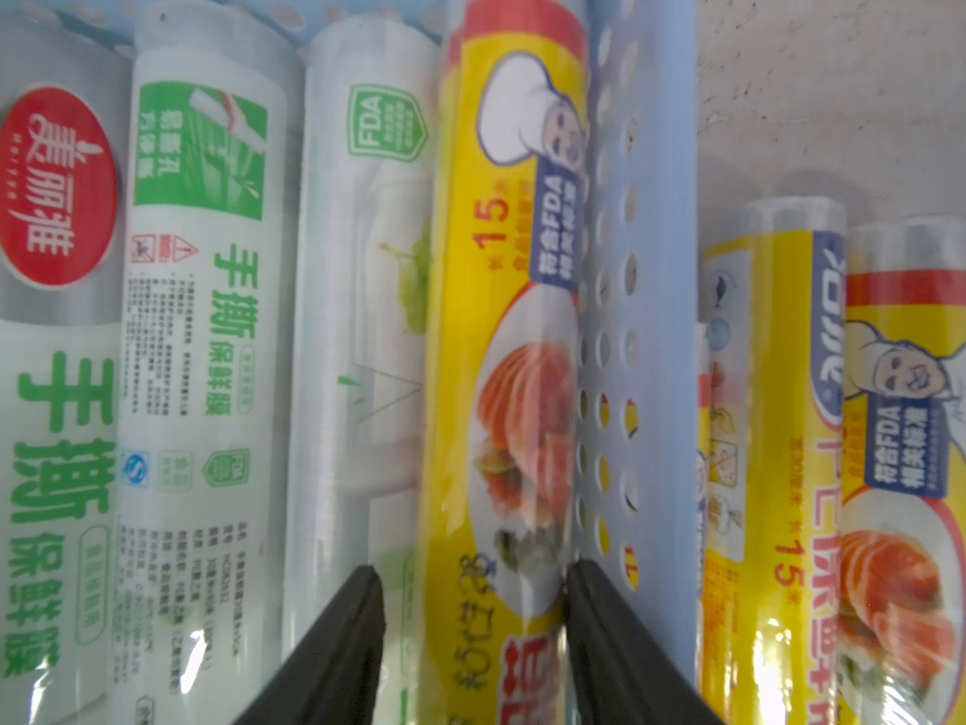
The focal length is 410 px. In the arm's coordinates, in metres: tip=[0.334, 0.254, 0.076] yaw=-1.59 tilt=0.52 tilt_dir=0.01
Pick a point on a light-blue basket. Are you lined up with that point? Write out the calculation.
Light-blue basket: pixel (640, 188)
Spot straight below the gripper: (475, 587)
Gap right in the picture ≈ 0.031 m
Gap up in the picture ≈ 0.080 m
Picture right, in the arm's axes = (cos(yaw), sin(yaw)) = (cos(-1.59), sin(-1.59)) = (-0.019, -1.000)
Picture up, in the arm's axes = (-sin(yaw), cos(yaw)) = (1.000, -0.019)
Move = gap right · picture right + gap up · picture up = 0.031 · (-0.019, -1.000) + 0.080 · (1.000, -0.019) = (0.079, -0.033) m
New position = tip + move = (0.334, 0.254) + (0.079, -0.033) = (0.413, 0.221) m
Distance to move = √(0.079² + (-0.033)²) = 0.086 m
Lined up (within 0.02 m)? 0.086 ≥ 0.02, so no
